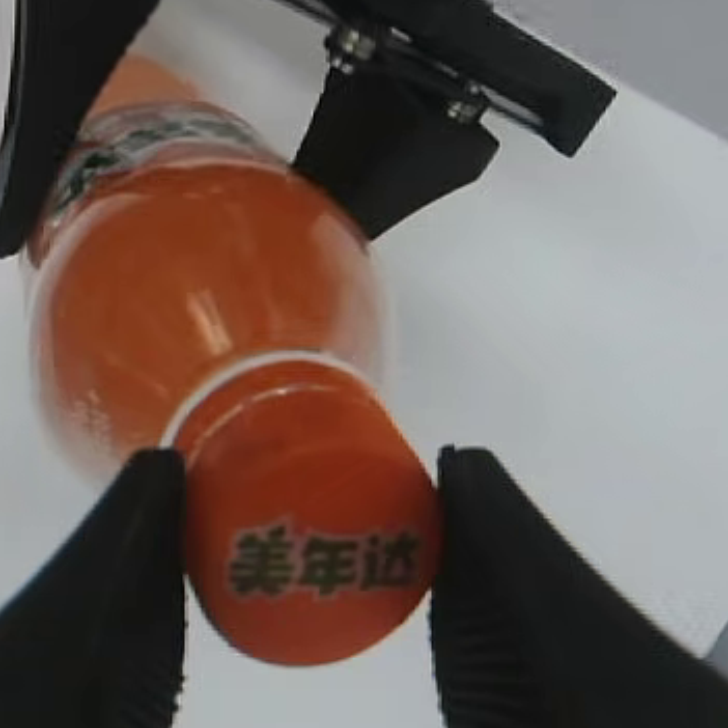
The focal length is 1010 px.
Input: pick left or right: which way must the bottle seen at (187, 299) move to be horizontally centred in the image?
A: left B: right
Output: B: right
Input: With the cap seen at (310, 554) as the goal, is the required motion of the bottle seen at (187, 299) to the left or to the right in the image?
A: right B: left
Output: A: right
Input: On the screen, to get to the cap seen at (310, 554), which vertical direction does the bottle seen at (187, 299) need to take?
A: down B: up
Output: A: down
